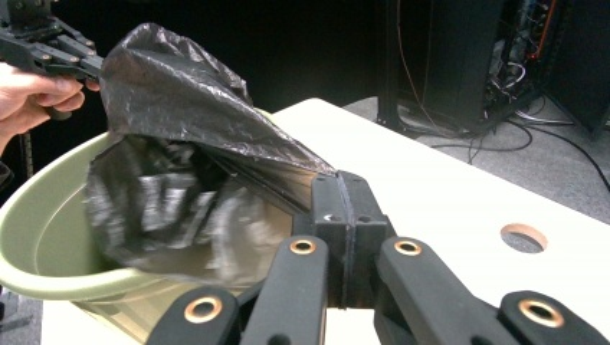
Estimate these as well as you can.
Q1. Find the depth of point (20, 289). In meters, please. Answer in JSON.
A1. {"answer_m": 0.17}

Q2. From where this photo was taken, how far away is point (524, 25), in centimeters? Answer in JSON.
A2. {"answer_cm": 158}

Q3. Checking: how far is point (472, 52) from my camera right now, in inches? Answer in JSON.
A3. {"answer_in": 55}

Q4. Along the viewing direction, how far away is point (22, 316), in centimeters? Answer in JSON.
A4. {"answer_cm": 123}

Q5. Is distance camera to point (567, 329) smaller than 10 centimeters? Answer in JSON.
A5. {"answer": true}

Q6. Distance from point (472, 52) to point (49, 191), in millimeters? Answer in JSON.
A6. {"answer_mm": 1602}

